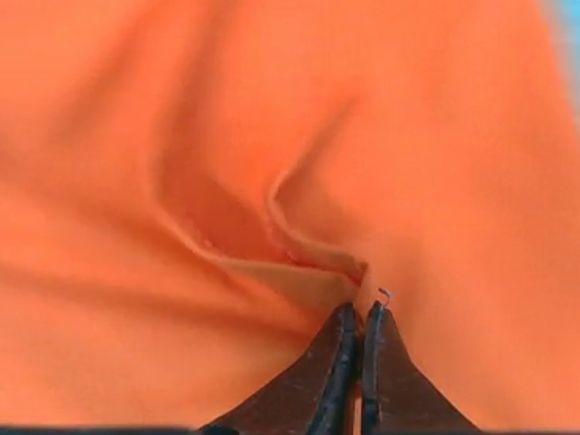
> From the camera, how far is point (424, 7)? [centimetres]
17 centimetres
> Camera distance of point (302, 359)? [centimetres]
11 centimetres
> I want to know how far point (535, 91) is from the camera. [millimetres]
179 millimetres
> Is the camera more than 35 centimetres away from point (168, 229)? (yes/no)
no
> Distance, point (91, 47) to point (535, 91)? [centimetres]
12 centimetres
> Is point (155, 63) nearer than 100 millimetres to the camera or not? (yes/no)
no
